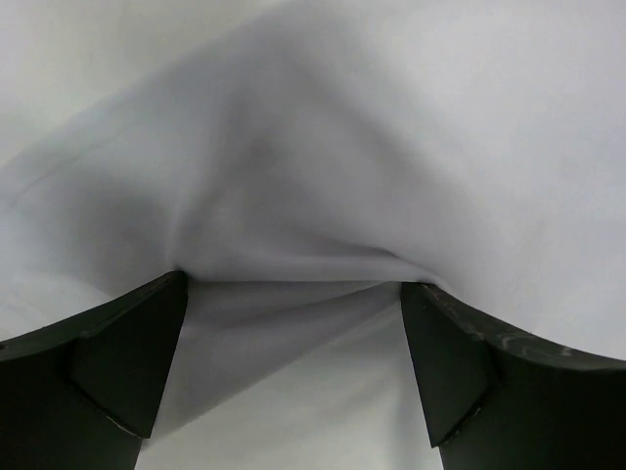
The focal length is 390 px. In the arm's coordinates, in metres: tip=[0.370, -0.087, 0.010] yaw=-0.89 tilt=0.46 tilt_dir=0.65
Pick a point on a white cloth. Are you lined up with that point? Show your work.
White cloth: at (346, 149)
Spot straight below the gripper: (291, 281)
Gap right in the image ≈ 0.019 m
Gap up in the image ≈ 0.052 m
Image right, in the arm's axes = (cos(yaw), sin(yaw)) = (cos(-0.89), sin(-0.89)) = (0.629, -0.777)
Image up, in the arm's axes = (-sin(yaw), cos(yaw)) = (0.777, 0.629)
Move = gap right * image right + gap up * image up = 0.019 * (0.629, -0.777) + 0.052 * (0.777, 0.629) = (0.052, 0.018) m
New position = tip + move = (0.370, -0.087) + (0.052, 0.018) = (0.422, -0.069) m
Length of the move = sqrt(0.052^2 + 0.018^2) = 0.055 m
Lined up (within 0.02 m)? 0.055 >= 0.02, so no
